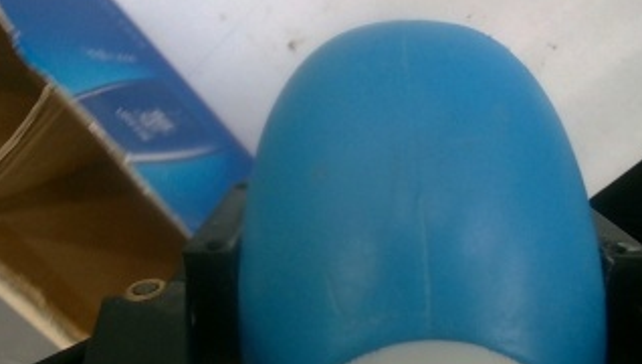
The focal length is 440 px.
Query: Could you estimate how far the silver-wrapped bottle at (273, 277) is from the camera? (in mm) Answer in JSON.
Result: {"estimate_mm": null}
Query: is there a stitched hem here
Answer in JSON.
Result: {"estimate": false}
